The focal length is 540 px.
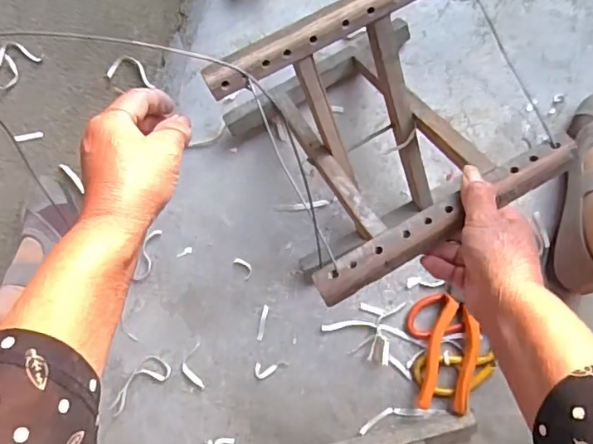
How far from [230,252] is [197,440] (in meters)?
0.23

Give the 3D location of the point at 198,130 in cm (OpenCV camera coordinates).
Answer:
(-12.4, -11.5, 66.4)

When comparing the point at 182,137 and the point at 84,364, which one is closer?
the point at 84,364

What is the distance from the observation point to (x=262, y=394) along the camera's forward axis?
0.65 metres

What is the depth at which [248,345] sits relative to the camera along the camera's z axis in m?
0.66

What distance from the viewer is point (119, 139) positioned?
1.130 feet

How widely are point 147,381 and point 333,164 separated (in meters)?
0.36

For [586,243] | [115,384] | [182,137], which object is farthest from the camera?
[115,384]

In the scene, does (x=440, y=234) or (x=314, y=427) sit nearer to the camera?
(x=440, y=234)

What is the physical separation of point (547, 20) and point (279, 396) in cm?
55.5

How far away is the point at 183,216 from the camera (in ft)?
2.17

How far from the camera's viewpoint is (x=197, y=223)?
0.66 metres

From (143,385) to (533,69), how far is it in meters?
0.61

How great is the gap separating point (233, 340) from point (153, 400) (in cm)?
12.2

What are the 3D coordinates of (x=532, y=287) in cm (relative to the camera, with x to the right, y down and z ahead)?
(15.8, 4.4, 36.8)

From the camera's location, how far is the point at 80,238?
312mm

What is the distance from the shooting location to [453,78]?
2.171 feet

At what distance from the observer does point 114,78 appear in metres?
0.69

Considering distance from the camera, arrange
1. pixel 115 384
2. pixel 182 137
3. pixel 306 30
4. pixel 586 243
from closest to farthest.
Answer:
1. pixel 182 137
2. pixel 306 30
3. pixel 586 243
4. pixel 115 384

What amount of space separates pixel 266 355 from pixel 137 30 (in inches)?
18.00

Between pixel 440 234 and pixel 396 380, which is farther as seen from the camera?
pixel 396 380

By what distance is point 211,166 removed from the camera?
2.165 ft

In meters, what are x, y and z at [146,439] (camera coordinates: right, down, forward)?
(-0.183, 0.264, 0.651)
